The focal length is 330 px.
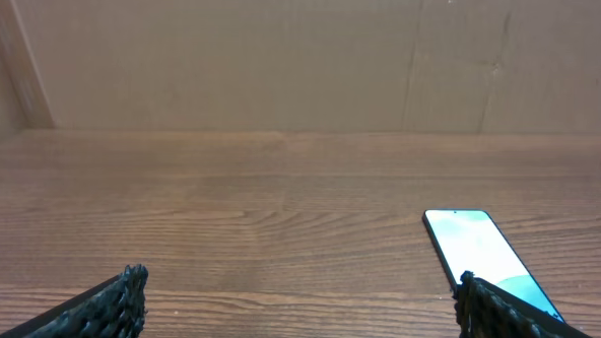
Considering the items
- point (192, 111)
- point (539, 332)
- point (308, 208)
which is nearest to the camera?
point (539, 332)

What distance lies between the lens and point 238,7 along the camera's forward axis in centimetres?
53.3

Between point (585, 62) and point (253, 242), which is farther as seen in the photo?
point (585, 62)

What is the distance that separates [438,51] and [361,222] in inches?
13.73

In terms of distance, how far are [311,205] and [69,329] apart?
35.5 centimetres

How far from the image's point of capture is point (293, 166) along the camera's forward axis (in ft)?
1.658

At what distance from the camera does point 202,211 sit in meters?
0.408

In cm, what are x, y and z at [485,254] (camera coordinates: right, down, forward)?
(18.6, 8.6, 32.6)

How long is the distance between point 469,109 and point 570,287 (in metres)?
0.374

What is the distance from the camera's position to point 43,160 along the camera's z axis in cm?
53.1

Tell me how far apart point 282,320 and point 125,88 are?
1.713ft

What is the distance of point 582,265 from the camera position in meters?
0.322

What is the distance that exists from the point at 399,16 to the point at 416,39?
4.7 cm

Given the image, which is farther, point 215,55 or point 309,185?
point 215,55

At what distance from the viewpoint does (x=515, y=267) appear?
1.017ft

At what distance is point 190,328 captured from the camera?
26.8 centimetres

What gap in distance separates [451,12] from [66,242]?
2.035 ft

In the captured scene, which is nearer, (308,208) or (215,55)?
(308,208)

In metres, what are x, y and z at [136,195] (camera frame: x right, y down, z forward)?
(-0.218, 0.035, 0.439)

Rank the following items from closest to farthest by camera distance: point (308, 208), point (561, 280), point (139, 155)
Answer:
point (561, 280)
point (308, 208)
point (139, 155)

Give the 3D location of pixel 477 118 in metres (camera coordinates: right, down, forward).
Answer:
(0.327, -0.094, 0.603)

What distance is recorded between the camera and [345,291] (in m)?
0.298

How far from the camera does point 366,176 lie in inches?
18.83
